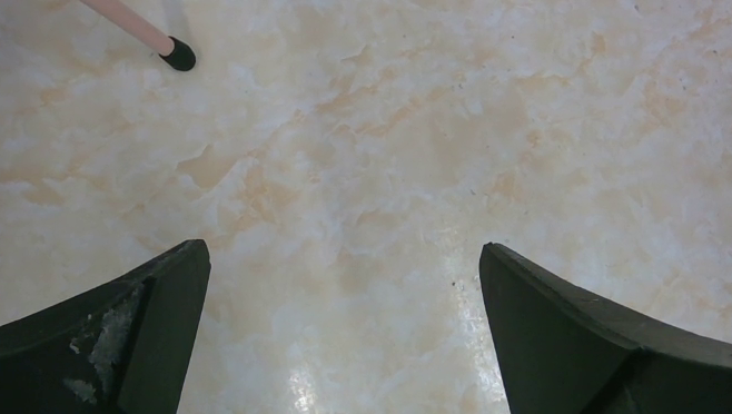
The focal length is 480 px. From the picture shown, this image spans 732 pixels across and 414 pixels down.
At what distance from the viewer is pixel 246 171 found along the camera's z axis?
0.350m

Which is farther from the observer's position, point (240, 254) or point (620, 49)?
point (620, 49)

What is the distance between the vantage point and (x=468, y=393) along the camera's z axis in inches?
14.07

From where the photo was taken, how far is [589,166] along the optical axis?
40.5cm

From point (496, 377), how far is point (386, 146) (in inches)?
7.53

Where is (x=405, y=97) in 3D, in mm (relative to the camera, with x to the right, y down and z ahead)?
(31, -88, 384)

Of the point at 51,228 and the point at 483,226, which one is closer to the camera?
the point at 51,228

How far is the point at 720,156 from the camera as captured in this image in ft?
1.416

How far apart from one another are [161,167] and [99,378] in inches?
11.09

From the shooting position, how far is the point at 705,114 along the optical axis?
0.436 metres

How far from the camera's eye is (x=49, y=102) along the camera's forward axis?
33.0 cm

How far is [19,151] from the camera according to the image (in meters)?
0.322

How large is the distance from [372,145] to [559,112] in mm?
164

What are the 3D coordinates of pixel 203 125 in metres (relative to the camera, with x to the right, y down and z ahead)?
(-0.121, -0.061, 0.349)

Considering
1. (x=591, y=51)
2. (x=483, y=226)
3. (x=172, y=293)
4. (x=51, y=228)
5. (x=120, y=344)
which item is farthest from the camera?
(x=591, y=51)

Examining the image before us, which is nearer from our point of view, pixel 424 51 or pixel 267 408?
pixel 267 408

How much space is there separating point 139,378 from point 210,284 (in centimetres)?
24.3

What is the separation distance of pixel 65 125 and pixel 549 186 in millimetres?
372

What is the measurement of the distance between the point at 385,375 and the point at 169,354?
254mm

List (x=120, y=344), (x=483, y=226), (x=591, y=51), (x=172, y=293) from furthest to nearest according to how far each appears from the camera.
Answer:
(x=591, y=51), (x=483, y=226), (x=172, y=293), (x=120, y=344)

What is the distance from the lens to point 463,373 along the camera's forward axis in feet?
1.177

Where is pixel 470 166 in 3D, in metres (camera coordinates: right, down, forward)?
(0.082, -0.032, 0.385)

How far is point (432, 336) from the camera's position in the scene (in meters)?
0.358
